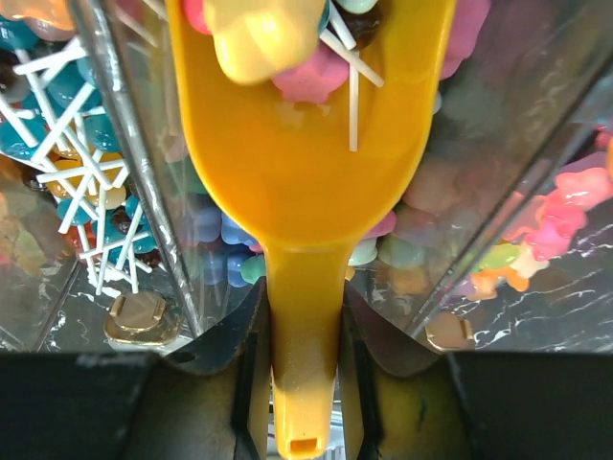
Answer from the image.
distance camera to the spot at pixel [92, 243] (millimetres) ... 175
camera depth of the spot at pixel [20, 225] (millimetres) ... 166
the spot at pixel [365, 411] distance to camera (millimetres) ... 65
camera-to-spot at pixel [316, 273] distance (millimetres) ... 105
